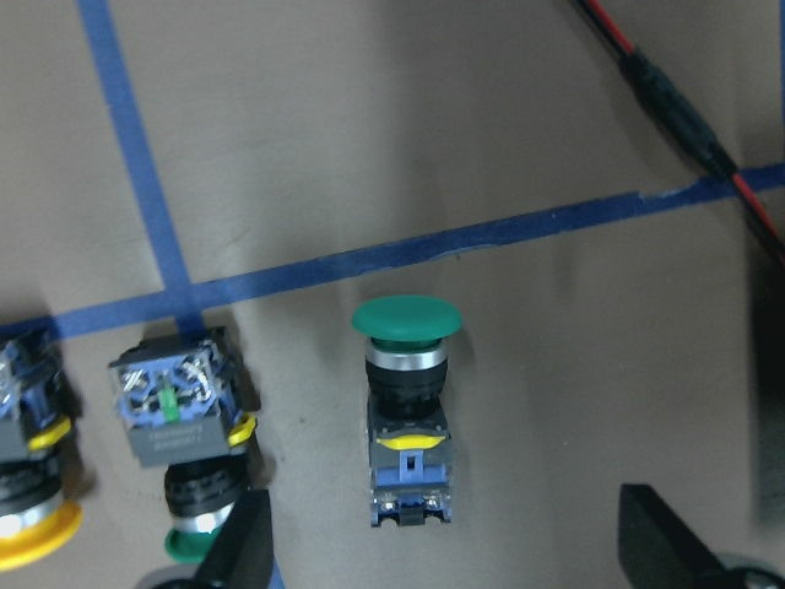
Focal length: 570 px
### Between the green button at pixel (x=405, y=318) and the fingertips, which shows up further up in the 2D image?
The green button at pixel (x=405, y=318)

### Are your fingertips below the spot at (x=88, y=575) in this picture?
No

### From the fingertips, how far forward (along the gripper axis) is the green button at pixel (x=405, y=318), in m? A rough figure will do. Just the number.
0.04

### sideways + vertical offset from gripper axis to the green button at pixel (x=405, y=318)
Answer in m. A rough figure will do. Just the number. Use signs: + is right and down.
[-0.01, -0.05]

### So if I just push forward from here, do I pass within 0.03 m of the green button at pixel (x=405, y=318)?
No

